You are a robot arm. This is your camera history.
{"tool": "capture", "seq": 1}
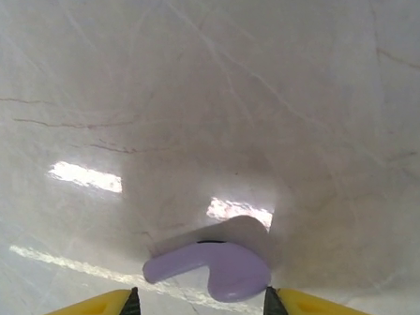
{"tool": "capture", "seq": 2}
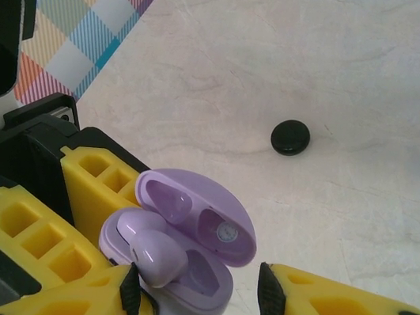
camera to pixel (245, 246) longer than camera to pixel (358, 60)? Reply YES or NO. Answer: NO
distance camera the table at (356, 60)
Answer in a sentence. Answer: From the viewpoint of this photo, the table at (356, 60) is 17.1 inches away.
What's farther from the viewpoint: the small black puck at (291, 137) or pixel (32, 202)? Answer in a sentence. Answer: Between the small black puck at (291, 137) and pixel (32, 202), the one lying at greater depth is the small black puck at (291, 137).
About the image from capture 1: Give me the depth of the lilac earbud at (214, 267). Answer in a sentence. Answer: As far as I can tell, the lilac earbud at (214, 267) is 3.7 inches from the camera.
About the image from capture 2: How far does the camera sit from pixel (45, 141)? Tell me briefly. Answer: Pixel (45, 141) has a depth from the camera of 4.7 inches.
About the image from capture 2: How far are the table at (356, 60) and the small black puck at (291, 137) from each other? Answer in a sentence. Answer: Going straight from the table at (356, 60) to the small black puck at (291, 137) covers 5.8 inches.
